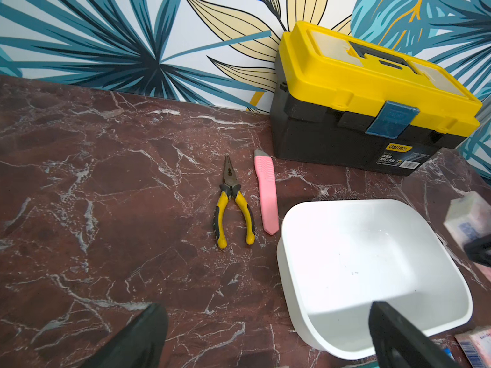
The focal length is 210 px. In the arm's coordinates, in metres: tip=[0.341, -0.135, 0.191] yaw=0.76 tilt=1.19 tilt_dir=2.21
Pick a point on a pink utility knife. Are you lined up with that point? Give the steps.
Pink utility knife: pixel (265, 167)
Where the gripper would land, going straight down: (218, 353)
Offset right in the image ≈ 0.042 m
Offset up in the image ≈ 0.251 m
Image right, in the arm's axes = (cos(yaw), sin(yaw)) = (cos(0.76), sin(0.76)) = (0.725, 0.689)
Image up, in the arm's axes = (-sin(yaw), cos(yaw)) = (-0.689, 0.725)
Move = offset right * image right + offset up * image up = 0.042 * (0.725, 0.689) + 0.251 * (-0.689, 0.725) = (-0.142, 0.211) m
New position = tip + move = (0.341, -0.135) + (-0.142, 0.211) = (0.199, 0.076) m
Distance to move = sqrt((-0.142)^2 + 0.211^2) = 0.254 m
Lined up (within 0.02 m)? 0.254 >= 0.02, so no
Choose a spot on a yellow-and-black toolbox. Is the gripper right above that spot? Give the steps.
Yellow-and-black toolbox: pixel (368, 107)
Where the gripper would land, going straight down: (218, 353)
Offset right in the image ≈ 0.168 m
Offset up in the image ≈ 0.279 m
Image right, in the arm's axes = (cos(yaw), sin(yaw)) = (cos(0.76), sin(0.76)) = (0.725, 0.689)
Image up, in the arm's axes = (-sin(yaw), cos(yaw)) = (-0.689, 0.725)
Move = offset right * image right + offset up * image up = 0.168 * (0.725, 0.689) + 0.279 * (-0.689, 0.725) = (-0.070, 0.318) m
New position = tip + move = (0.341, -0.135) + (-0.070, 0.318) = (0.271, 0.183) m
Distance to move = sqrt((-0.070)^2 + 0.318^2) = 0.326 m
Lined up (within 0.02 m)? 0.326 >= 0.02, so no
